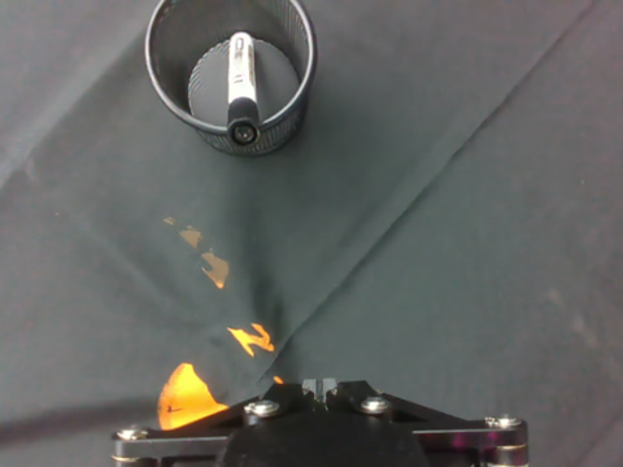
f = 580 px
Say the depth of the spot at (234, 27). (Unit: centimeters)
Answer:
38.2
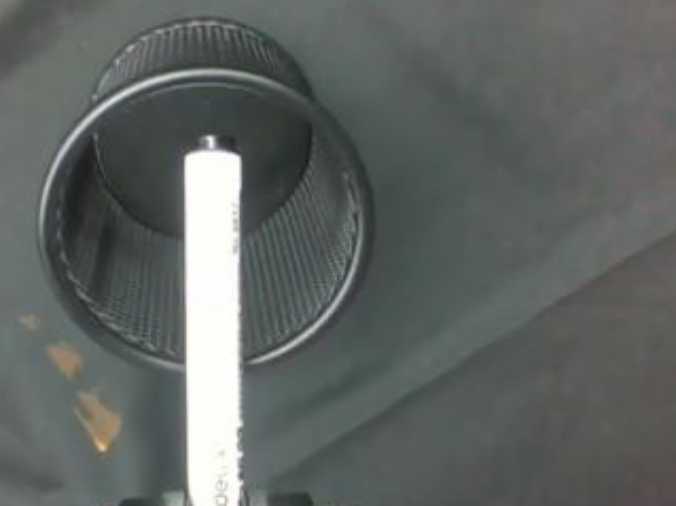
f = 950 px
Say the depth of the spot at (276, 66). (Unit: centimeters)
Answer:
28.7
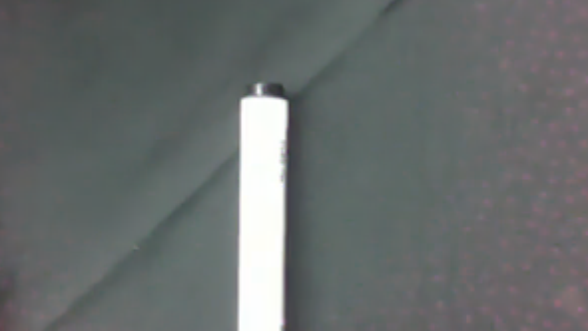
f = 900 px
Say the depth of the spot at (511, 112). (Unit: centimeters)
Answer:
31.8
